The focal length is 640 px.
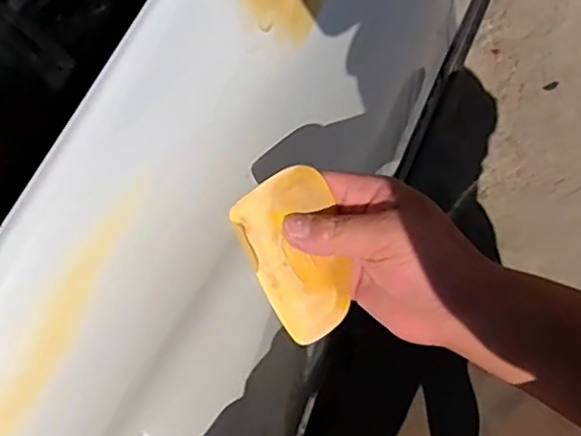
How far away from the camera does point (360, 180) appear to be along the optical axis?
384 mm

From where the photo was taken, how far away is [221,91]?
43.5cm

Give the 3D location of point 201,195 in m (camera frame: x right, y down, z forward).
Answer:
(-0.060, -0.015, 0.436)

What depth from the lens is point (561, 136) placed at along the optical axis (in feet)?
5.053

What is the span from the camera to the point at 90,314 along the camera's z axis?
0.402 metres

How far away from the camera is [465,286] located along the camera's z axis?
366 millimetres

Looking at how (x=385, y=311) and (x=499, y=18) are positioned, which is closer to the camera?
(x=385, y=311)

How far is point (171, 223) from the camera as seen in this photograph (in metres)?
0.427

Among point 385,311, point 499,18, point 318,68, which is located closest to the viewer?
point 385,311

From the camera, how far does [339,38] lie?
51.0 cm

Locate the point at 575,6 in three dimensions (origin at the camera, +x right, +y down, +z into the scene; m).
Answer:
(0.755, -0.561, 1.653)

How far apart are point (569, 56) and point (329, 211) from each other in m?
1.428

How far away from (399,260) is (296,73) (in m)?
0.192

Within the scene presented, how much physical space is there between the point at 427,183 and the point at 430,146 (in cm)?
8.3

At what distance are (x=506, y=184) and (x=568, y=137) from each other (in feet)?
0.681

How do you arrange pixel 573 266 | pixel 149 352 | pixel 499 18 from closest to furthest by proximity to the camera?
1. pixel 149 352
2. pixel 573 266
3. pixel 499 18

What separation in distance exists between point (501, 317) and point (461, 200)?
120.7cm

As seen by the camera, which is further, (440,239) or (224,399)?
(224,399)

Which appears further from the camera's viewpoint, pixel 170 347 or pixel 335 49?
pixel 335 49

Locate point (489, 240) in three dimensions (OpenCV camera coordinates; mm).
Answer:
(481, 54, 1528)

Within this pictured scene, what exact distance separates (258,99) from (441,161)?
41.48 inches

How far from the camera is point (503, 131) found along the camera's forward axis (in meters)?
1.553

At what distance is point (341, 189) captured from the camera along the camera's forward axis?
1.266 ft
